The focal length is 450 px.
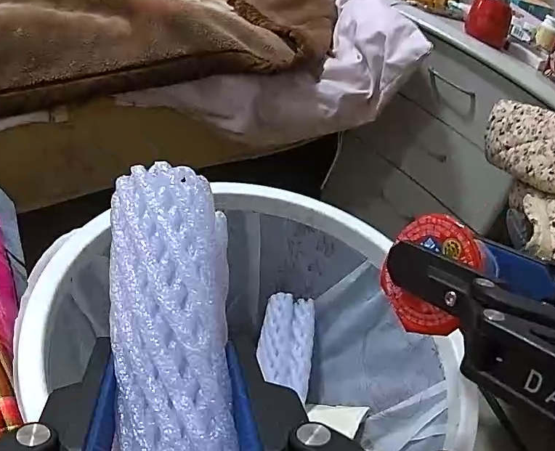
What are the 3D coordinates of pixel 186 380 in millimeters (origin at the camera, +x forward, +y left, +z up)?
(96, 20, -35)

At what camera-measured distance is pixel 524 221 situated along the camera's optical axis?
49.4 centimetres

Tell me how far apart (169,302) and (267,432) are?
0.135 ft

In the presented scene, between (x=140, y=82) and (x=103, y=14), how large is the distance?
0.133 metres

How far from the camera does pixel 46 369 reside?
0.164 metres

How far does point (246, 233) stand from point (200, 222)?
189 millimetres

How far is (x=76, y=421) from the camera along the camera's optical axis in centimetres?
7.5

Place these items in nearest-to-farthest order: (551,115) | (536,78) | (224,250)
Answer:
(224,250)
(551,115)
(536,78)

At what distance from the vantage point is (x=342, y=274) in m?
0.310

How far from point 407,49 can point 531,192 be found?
0.960 feet

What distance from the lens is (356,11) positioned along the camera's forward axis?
0.744 meters

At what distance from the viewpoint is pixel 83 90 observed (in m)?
0.555

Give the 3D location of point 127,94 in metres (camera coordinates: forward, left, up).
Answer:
(0.601, 0.211, 0.193)

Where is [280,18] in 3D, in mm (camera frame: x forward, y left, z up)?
(787, -20, 390)

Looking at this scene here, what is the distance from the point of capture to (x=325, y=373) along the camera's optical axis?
0.321m

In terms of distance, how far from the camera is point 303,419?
0.281ft

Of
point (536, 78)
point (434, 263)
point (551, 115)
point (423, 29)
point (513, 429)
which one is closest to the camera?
point (434, 263)

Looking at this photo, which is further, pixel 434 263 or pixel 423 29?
pixel 423 29

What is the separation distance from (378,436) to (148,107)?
54.6cm

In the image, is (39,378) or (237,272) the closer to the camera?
(39,378)

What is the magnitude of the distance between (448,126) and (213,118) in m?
0.422

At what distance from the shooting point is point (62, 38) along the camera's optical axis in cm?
53.0

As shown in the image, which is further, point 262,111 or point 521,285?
point 262,111
